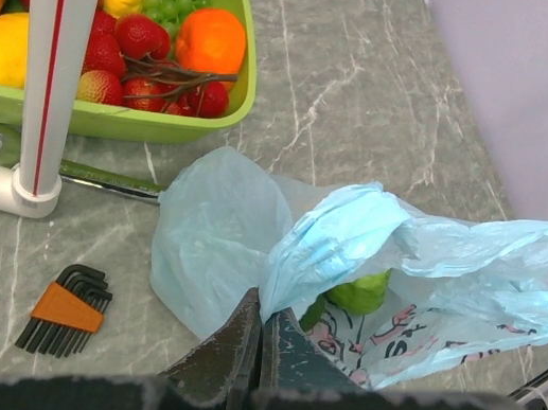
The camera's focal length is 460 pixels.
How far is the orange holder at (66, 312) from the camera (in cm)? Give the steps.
True size ≈ 4.9 cm
Edges: (41, 298), (95, 332)
Apparent size = √((95 - 41)² + (332 - 298)²) = 64 px
Depth = focal length × true size / apparent size = 460 × 4.9 / 64 = 35.2 cm
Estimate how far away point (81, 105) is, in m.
0.35
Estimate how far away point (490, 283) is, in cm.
31.3
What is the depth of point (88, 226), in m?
0.40
